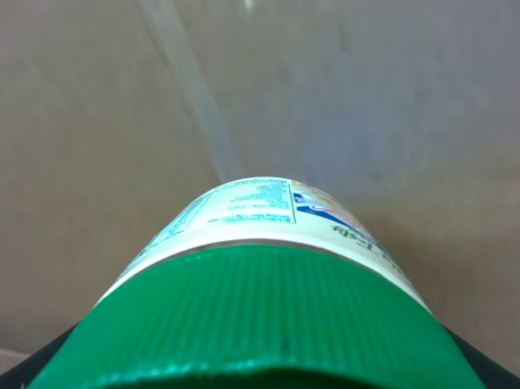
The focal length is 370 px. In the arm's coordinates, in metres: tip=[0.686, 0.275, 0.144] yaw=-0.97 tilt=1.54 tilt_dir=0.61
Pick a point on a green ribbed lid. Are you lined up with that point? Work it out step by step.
Green ribbed lid: pixel (252, 315)
Spot straight below the gripper: (264, 318)
Gap right in the picture ≈ 0.010 m (as if seen from straight overhead; perspective puts the point's pixel left of the landing spot)
Gap up in the picture ≈ -0.028 m
Picture right, in the arm's axes = (cos(yaw), sin(yaw)) = (cos(-0.97), sin(-0.97)) = (0.565, -0.825)
Picture up, in the arm's axes = (-sin(yaw), cos(yaw)) = (0.825, 0.565)
Move = gap right * picture right + gap up * picture up = 0.010 * (0.565, -0.825) + (-0.028) * (0.825, 0.565) = (-0.017, -0.024) m
New position = tip + move = (0.686, 0.275) + (-0.017, -0.024) = (0.669, 0.251) m
Distance to move = sqrt((-0.017)^2 + (-0.024)^2) = 0.029 m
Lined up (within 0.02 m)? 0.029 >= 0.02, so no
